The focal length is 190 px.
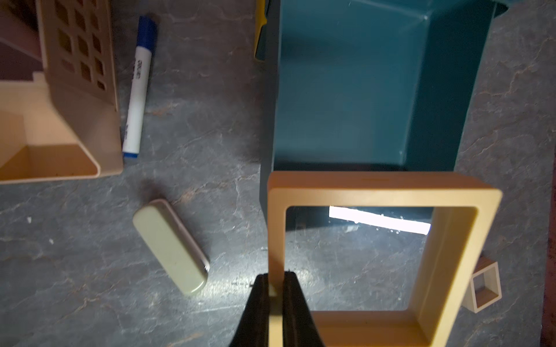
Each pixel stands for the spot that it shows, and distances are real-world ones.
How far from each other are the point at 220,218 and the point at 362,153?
192mm

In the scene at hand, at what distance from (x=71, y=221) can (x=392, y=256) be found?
1.440ft

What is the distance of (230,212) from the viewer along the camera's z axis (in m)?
0.256

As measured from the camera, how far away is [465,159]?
1.155 feet

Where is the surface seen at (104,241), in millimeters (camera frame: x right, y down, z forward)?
(-197, 74, 224)

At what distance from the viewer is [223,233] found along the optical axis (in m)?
0.255

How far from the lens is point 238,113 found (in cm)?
25.4

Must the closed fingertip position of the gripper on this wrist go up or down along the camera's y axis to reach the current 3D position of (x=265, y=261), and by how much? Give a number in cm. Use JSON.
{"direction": "down", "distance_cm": 6.6}

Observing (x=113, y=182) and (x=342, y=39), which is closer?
(x=342, y=39)

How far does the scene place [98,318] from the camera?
0.740ft

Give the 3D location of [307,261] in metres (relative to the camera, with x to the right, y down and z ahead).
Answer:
(0.047, 0.123, 0.286)

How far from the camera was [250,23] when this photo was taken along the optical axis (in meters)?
0.252

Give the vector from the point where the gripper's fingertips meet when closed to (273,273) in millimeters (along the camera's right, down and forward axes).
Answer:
(-1, -10, -13)

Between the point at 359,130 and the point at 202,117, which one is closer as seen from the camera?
the point at 359,130

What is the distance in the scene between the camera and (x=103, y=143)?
0.613ft

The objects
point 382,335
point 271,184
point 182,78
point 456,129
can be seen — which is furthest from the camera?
point 182,78

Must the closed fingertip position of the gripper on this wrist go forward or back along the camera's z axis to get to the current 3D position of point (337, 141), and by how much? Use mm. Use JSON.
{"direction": "forward", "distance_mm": 123}

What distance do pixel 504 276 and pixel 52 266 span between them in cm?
73.4

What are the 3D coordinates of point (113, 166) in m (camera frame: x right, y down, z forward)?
(-0.167, -0.006, 0.201)

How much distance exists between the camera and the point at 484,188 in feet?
0.241

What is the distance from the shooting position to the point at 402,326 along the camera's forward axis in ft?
0.352

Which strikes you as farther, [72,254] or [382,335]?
[72,254]

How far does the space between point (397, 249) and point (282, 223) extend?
0.334 meters

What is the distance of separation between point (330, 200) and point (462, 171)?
0.420m

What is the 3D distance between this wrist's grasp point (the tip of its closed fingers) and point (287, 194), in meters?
0.048

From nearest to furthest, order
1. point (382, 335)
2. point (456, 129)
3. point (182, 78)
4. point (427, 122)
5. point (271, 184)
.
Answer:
point (271, 184), point (382, 335), point (456, 129), point (427, 122), point (182, 78)

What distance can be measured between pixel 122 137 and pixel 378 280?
40.9cm
